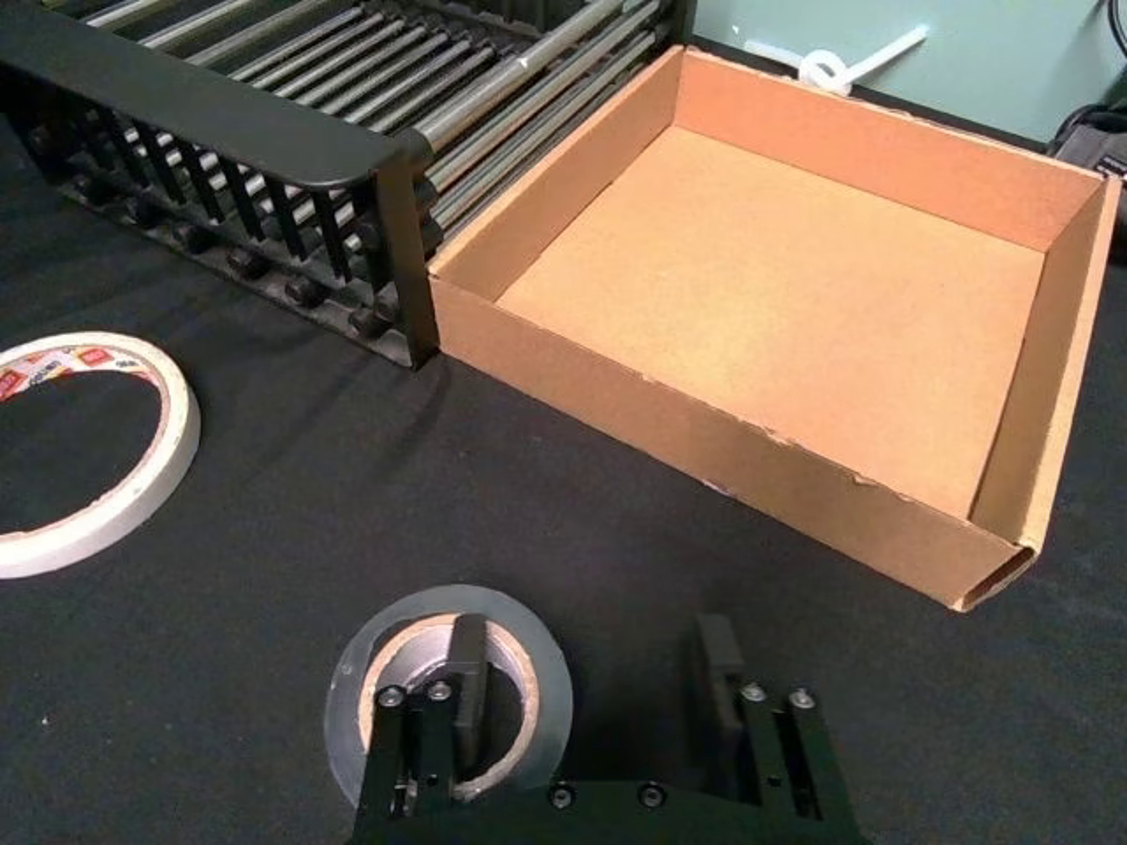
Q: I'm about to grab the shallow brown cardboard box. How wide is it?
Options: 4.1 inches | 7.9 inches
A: 7.9 inches
